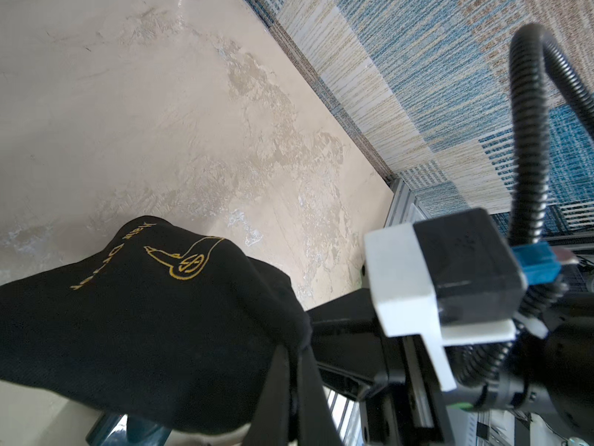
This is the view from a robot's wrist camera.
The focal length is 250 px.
I want the one farther from the camera, the surface at (140, 205) or the surface at (418, 188).

The surface at (418, 188) is further away.

What distance separates the surface at (161, 106) from the camera?

Roughly 33.9 cm.

Find the distance between the surface at (584, 173) and the camera.

Estimated at 44.7 cm.

Seen from the camera, which is farther off, the surface at (515, 88) or the surface at (34, 167)?

That would be the surface at (34, 167).

Distance from the surface at (140, 205) to the surface at (584, 173)?

That's roughly 72.5 cm.

For this image, determine the depth of the surface at (36, 86).

Its depth is about 26.6 cm.

How far is the surface at (34, 167) to the surface at (418, 188)?

My estimate is 69.8 cm.

